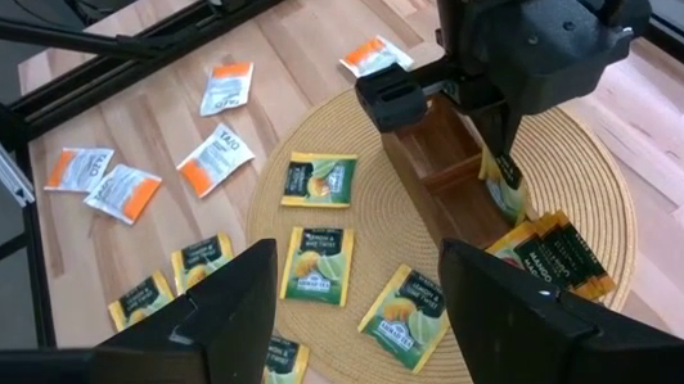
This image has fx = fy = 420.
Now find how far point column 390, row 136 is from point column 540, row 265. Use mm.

188 millimetres

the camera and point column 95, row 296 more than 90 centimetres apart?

nope

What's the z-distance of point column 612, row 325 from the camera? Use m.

0.066 metres

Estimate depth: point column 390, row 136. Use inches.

16.9 inches

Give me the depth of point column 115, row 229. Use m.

0.483 metres

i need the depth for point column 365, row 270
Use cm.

40.6 centimetres

